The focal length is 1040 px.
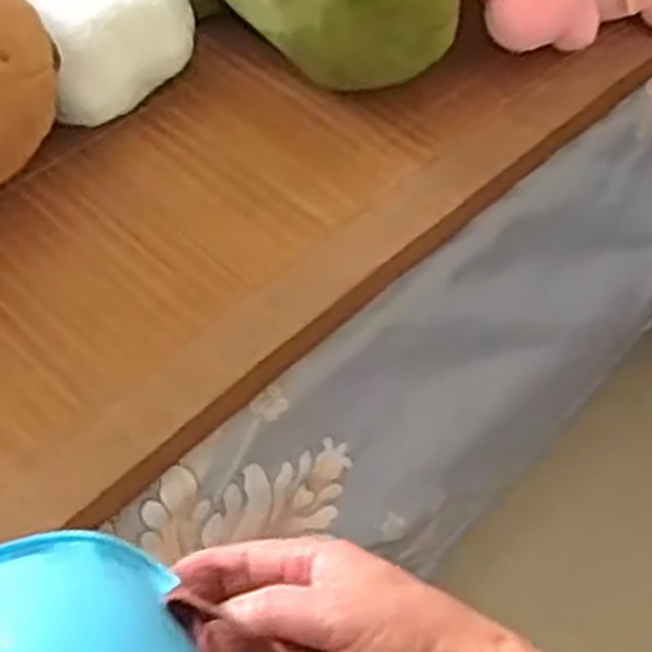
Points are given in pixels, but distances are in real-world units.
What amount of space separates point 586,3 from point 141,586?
0.57 metres

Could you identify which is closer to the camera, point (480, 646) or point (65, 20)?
point (480, 646)

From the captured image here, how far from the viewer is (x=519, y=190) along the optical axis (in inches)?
29.92

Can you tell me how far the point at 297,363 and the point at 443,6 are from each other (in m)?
0.28

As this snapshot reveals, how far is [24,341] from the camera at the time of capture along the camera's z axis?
0.61 meters

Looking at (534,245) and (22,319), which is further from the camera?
(534,245)

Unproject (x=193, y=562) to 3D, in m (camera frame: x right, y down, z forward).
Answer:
(-0.062, 0.109, 0.490)

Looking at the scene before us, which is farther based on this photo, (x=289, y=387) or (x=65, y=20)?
(x=65, y=20)

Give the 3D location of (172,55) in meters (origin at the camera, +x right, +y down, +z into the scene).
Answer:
(-0.112, -0.197, 0.737)

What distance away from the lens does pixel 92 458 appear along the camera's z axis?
0.57 metres

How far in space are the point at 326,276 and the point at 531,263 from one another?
0.18 metres

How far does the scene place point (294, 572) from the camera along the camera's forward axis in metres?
0.48

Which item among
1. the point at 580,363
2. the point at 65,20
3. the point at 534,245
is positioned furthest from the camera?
the point at 580,363

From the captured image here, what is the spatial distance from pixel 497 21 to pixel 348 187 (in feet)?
0.64

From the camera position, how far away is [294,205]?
70.8 cm

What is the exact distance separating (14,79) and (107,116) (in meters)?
0.10

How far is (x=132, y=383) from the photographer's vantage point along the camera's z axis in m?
0.60

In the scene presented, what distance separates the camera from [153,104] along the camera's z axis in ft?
2.47

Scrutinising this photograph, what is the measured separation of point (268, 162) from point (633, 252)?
1.042 ft

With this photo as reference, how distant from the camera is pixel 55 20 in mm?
702

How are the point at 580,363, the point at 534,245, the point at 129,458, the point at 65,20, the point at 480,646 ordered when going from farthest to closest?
the point at 580,363
the point at 534,245
the point at 65,20
the point at 129,458
the point at 480,646

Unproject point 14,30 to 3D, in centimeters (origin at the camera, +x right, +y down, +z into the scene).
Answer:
(-19.3, -18.3, 61.7)

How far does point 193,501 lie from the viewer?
0.60 meters
